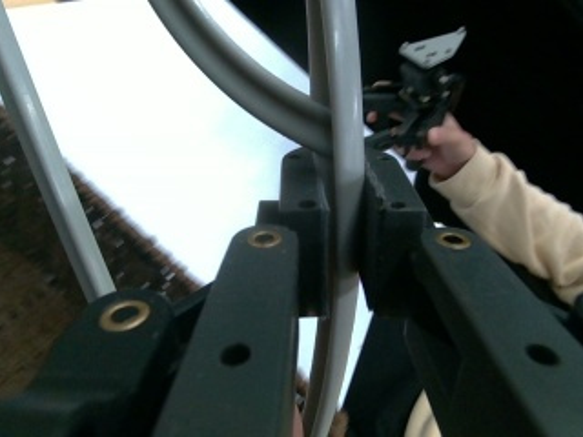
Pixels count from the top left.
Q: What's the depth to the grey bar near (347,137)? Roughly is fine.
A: 9 cm
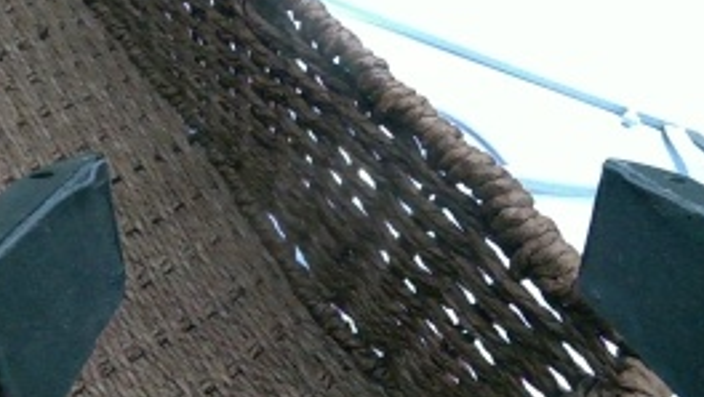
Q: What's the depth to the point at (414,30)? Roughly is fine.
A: 36 cm
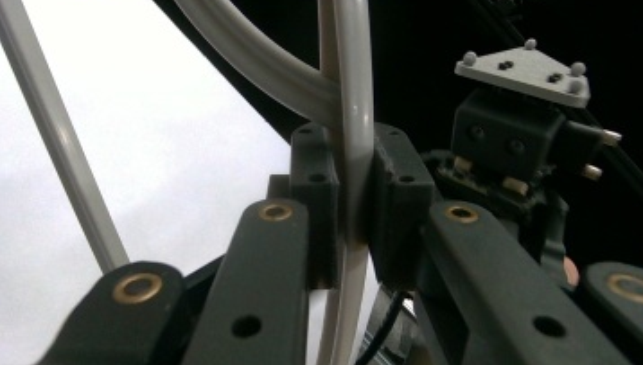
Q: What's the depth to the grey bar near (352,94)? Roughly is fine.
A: 9 cm
